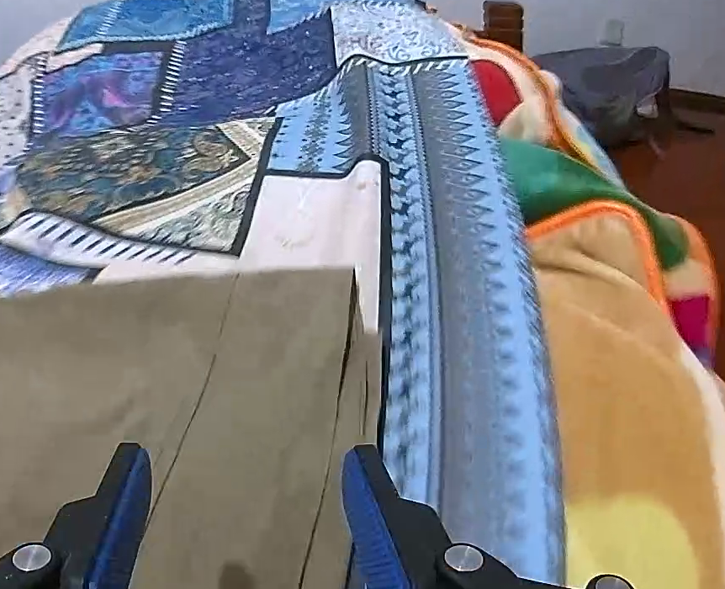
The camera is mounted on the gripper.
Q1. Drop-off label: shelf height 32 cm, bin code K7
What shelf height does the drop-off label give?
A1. 32 cm

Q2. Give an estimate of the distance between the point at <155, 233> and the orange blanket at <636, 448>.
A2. 0.303 meters

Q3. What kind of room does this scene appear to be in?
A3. A bedroom

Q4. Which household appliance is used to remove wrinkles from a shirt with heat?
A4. An iron

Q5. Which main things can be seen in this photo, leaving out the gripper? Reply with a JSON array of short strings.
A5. ["brown paper bag or folded fabric", "blue patchwork-patterned bedding", "colorful fleecy blanket", "dark gray draped item", "wall", "reddish-brown floor"]

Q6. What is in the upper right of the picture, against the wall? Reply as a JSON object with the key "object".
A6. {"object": "something draped in dark gray fabric"}

